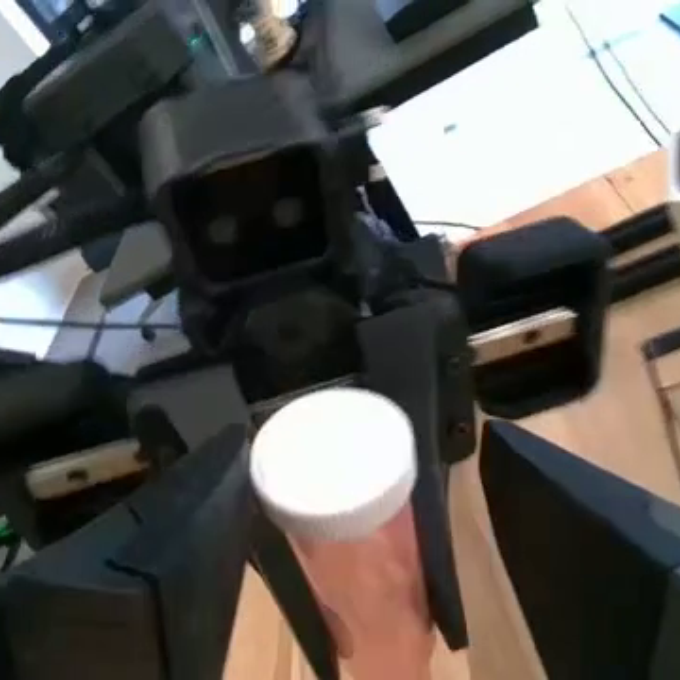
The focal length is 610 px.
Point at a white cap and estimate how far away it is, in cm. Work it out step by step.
Location: (335, 444)
Edge pixels: (334, 390), (334, 539)
Size in pixels = 539 - 390 = 149 px
Actual size ≈ 2.6 cm
Distance = focal length · actual size / size in pixels = 610 · 2.6 / 149 = 10.6 cm
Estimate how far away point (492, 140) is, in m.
2.49
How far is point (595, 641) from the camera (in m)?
0.07
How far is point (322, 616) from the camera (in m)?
0.12
